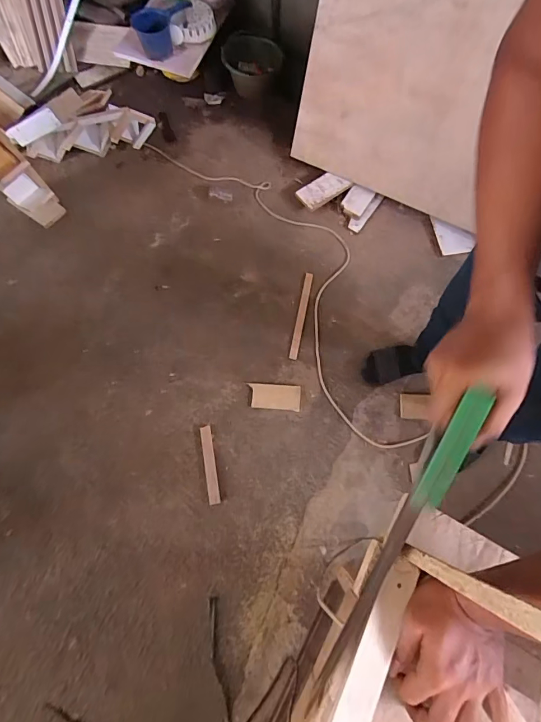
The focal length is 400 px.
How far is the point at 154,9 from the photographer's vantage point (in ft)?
4.474

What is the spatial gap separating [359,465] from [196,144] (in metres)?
1.423

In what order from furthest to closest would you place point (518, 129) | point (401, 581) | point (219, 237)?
1. point (219, 237)
2. point (401, 581)
3. point (518, 129)

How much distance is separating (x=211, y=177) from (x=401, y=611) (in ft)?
5.214

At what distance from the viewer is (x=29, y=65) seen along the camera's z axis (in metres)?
1.691

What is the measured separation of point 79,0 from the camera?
152.4 cm

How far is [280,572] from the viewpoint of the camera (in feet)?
4.095

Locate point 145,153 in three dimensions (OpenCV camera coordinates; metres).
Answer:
(-0.504, -0.850, 1.578)

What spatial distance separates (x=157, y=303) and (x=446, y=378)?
128.4 centimetres

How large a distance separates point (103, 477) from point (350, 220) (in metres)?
1.252

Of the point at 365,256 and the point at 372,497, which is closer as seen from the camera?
the point at 372,497

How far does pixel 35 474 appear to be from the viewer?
4.539 feet

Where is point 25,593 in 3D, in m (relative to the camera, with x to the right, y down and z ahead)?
(-0.707, 0.665, 1.312)

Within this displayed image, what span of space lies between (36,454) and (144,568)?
0.501 m

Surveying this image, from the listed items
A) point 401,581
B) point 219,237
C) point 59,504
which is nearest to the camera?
point 401,581

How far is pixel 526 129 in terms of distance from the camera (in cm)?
30.1

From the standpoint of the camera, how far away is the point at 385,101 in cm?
118.8

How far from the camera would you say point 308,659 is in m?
1.076

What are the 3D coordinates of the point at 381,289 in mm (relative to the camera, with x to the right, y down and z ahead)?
(419, -274, 1446)

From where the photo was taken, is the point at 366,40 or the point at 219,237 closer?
the point at 366,40

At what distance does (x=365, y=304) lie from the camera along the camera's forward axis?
143.4cm

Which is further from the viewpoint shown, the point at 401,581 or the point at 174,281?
the point at 174,281

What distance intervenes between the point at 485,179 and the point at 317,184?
4.251 ft
